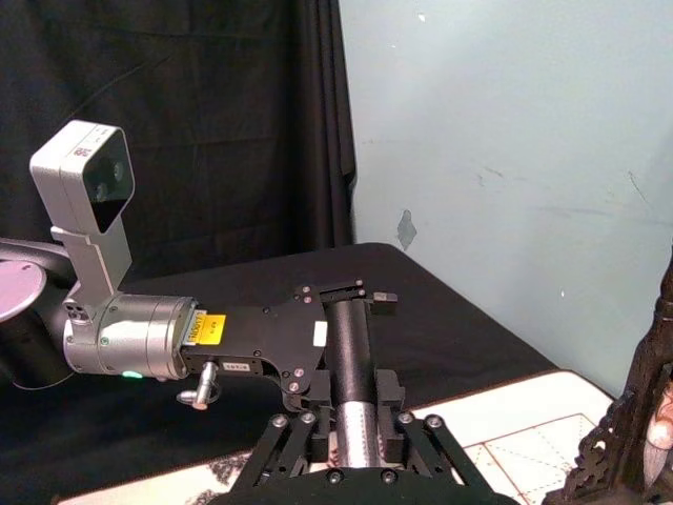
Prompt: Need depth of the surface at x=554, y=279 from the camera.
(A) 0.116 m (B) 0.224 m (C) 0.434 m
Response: C

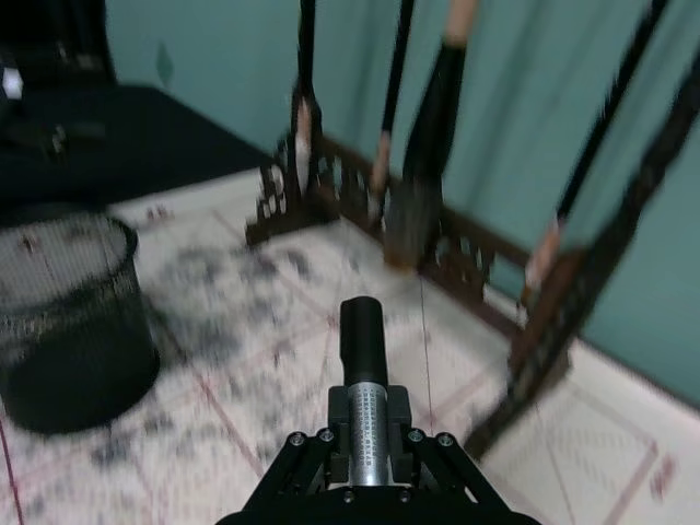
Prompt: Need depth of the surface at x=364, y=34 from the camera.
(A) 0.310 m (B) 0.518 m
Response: A

